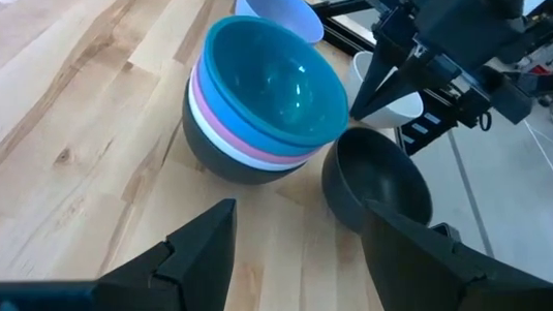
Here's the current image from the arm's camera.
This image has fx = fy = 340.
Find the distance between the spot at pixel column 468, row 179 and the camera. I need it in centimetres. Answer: 238.9 centimetres
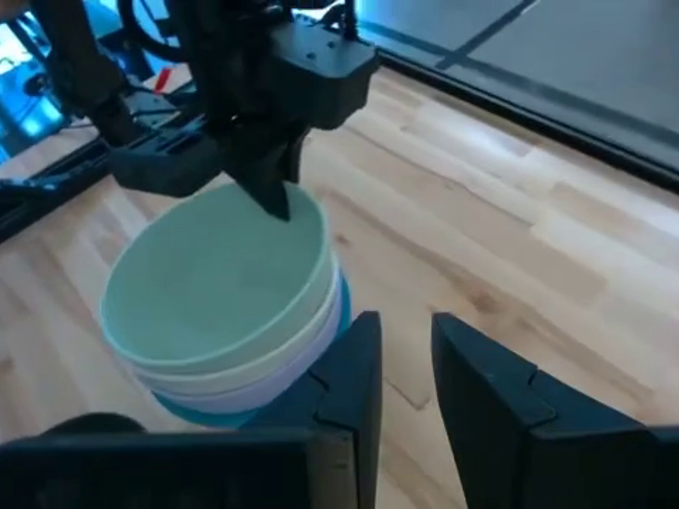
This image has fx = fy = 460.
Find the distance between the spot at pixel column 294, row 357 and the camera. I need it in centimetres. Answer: 28.9 centimetres
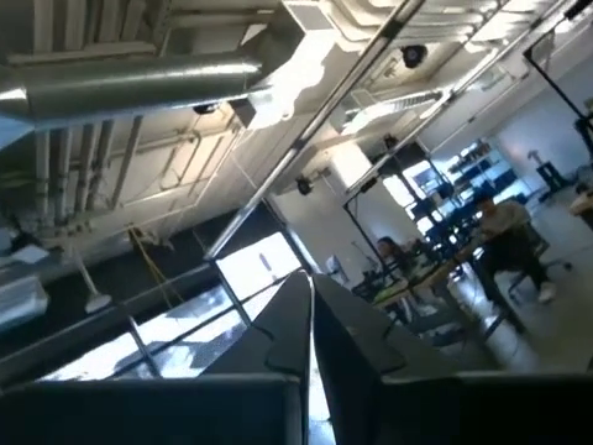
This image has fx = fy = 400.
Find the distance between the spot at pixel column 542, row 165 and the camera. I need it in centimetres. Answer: 431.9 centimetres
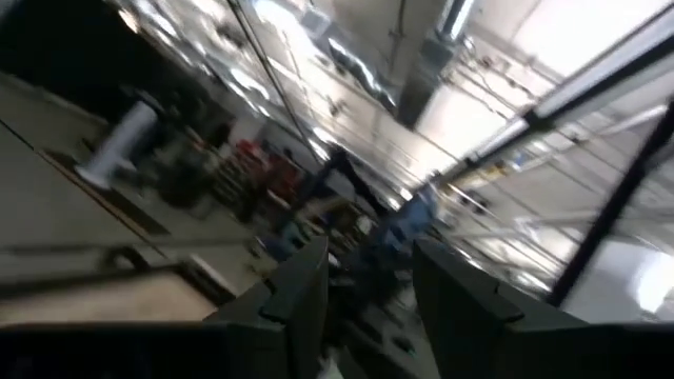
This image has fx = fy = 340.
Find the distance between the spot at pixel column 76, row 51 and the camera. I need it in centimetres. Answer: 255.1 centimetres
